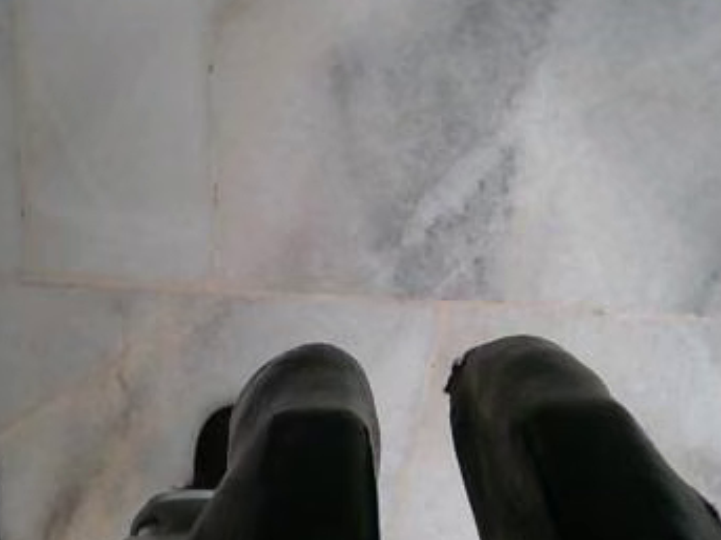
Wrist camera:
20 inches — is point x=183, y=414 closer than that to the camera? nope
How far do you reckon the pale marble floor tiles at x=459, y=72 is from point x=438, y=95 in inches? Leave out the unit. 0.9
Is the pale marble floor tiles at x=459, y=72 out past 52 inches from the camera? nope
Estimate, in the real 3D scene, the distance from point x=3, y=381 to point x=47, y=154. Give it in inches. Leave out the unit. 7.0
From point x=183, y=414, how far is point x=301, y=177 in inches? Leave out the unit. 8.0
